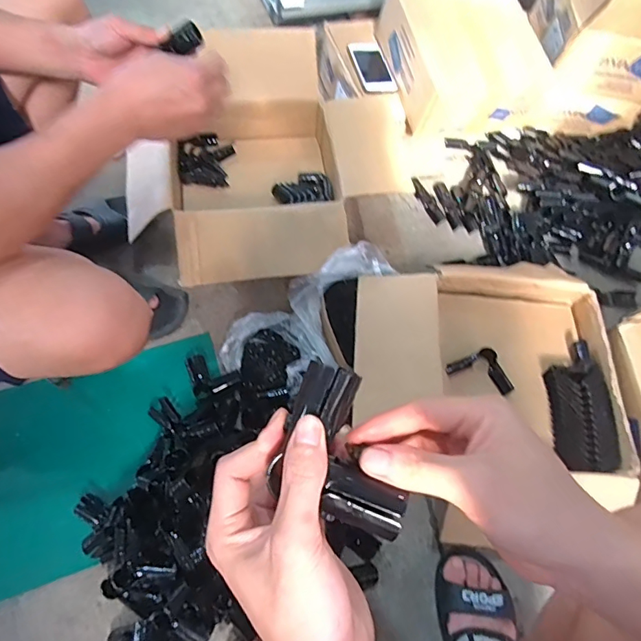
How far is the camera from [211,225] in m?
0.804

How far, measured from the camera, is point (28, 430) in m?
0.757

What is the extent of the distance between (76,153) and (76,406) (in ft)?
1.608

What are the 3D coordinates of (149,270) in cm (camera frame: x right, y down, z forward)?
(-33.7, -9.7, 91.6)

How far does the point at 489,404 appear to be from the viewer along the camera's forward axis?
268 mm

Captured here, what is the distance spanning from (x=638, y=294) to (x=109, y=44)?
104.1cm

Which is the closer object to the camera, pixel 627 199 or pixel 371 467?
pixel 371 467

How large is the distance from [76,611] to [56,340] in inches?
17.69

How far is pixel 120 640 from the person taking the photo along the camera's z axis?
0.612m

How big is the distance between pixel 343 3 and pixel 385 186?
0.568m

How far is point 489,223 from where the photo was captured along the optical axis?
1.003 m

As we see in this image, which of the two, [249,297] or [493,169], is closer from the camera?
[249,297]

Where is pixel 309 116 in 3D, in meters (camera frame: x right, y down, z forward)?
(-0.023, -0.435, 0.995)

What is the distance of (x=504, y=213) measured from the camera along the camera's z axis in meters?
1.008

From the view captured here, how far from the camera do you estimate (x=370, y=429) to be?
0.276 metres

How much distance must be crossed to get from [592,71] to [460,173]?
1.105 ft

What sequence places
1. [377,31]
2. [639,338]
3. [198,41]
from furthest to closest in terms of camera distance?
[377,31], [639,338], [198,41]

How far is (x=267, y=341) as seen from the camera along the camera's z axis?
84.8 cm

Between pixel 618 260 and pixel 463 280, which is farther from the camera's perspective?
pixel 618 260

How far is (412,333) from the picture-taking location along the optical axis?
0.738 meters

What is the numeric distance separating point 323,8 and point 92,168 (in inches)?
35.57

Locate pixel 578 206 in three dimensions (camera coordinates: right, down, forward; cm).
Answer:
(54.6, -24.2, 98.5)

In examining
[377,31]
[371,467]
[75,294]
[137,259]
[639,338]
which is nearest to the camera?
[371,467]
